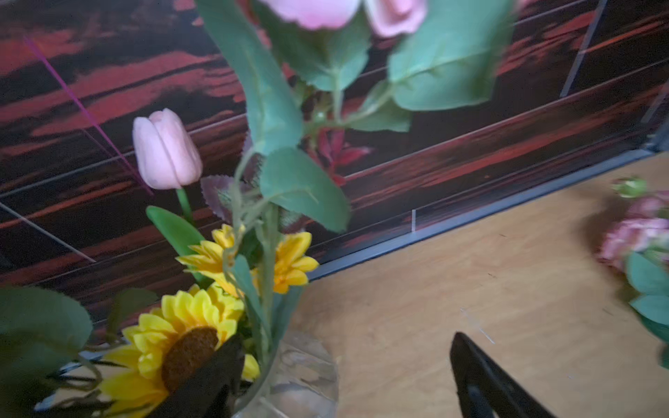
the vase at (x=296, y=391) distance from fingertips - 166 millimetres
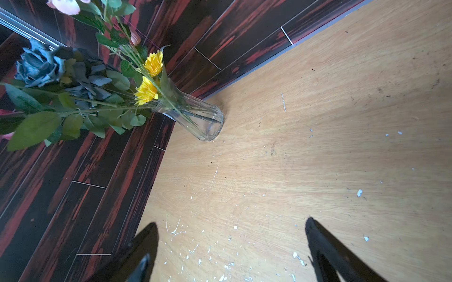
the vase at (x=198, y=115) distance from fingertips - 365 millimetres
